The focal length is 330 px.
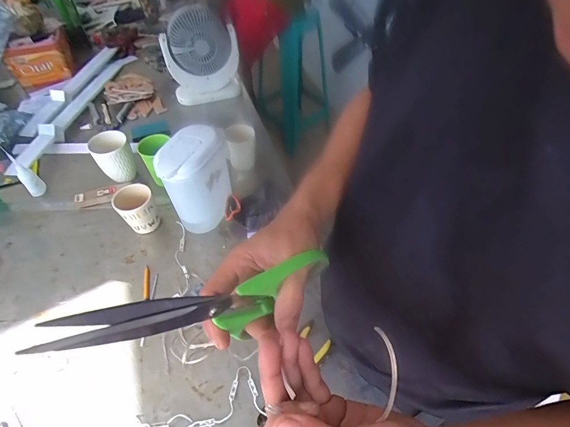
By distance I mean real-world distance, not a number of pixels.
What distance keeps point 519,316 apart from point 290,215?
192 millimetres

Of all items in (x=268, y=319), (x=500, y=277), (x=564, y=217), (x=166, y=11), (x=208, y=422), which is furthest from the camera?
(x=166, y=11)

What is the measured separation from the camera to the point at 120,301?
634mm

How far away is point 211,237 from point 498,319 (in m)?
0.58

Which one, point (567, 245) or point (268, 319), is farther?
point (268, 319)

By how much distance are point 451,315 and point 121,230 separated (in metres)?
0.70

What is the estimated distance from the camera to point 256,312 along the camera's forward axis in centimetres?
27.1

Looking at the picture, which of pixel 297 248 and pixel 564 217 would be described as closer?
pixel 564 217

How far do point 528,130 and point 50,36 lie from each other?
5.470 feet

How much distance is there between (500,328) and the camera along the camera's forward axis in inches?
9.00

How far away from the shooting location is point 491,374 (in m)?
0.27

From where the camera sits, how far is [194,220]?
0.68m

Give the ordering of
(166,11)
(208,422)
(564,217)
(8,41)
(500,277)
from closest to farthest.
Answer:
(564,217), (500,277), (208,422), (8,41), (166,11)

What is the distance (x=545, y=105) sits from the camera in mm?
170

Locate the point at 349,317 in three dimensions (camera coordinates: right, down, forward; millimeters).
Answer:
(77, 125, 392)

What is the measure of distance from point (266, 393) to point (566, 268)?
0.636 ft

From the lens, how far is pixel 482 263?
227mm

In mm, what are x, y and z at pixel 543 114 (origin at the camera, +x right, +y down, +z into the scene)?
(137, -52, 171)

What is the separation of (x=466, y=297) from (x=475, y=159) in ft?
0.36

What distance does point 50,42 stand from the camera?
1271 mm

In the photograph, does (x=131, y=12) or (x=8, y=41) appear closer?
(x=8, y=41)

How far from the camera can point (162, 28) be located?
1.49 meters

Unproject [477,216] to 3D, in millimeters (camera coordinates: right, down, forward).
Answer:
(132, 2, 222)
